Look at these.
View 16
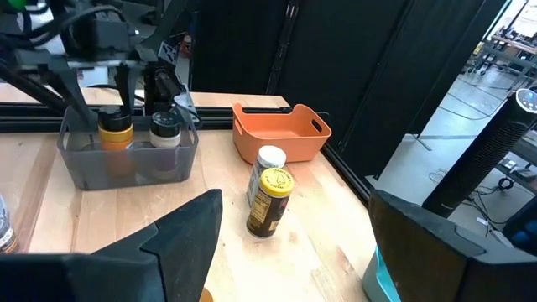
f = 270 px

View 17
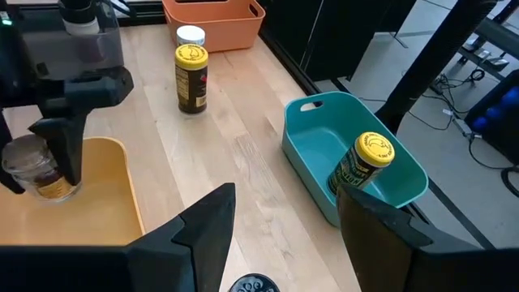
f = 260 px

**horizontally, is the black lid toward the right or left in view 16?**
left

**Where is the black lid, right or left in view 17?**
left

